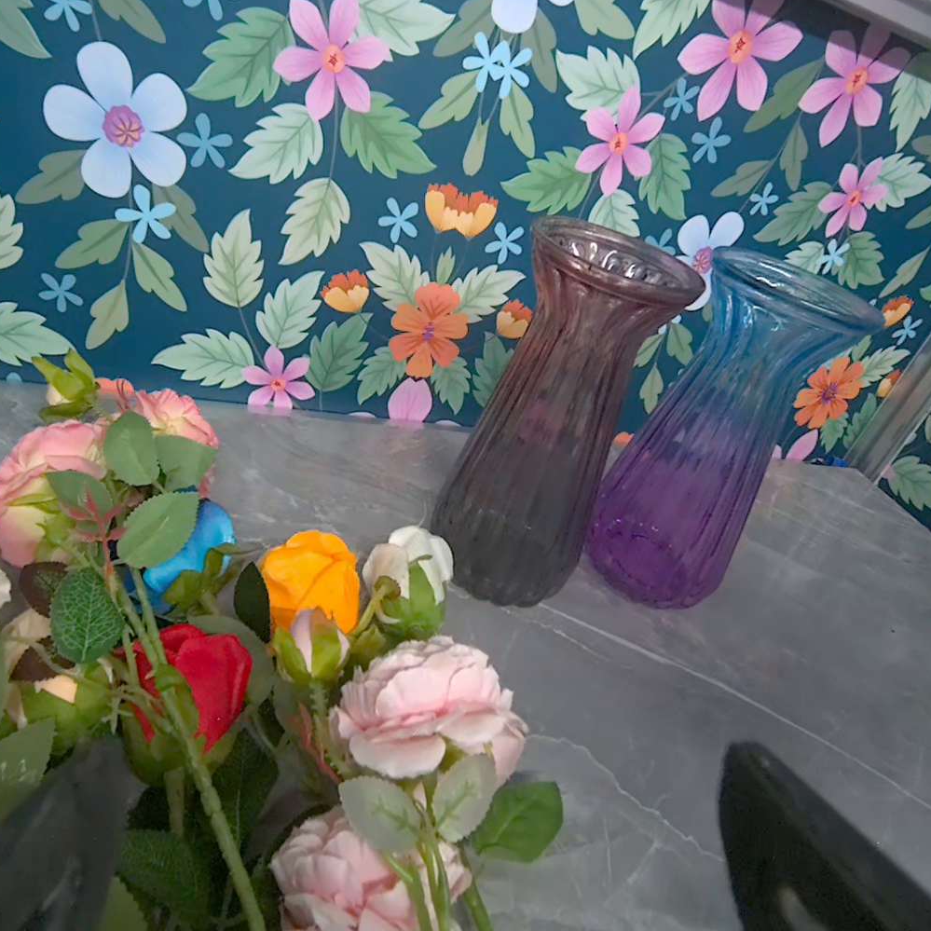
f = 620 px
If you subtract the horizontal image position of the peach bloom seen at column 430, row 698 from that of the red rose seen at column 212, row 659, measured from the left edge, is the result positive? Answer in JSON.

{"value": "no"}

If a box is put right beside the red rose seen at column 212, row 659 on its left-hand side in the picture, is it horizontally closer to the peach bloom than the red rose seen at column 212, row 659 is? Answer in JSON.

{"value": "no"}

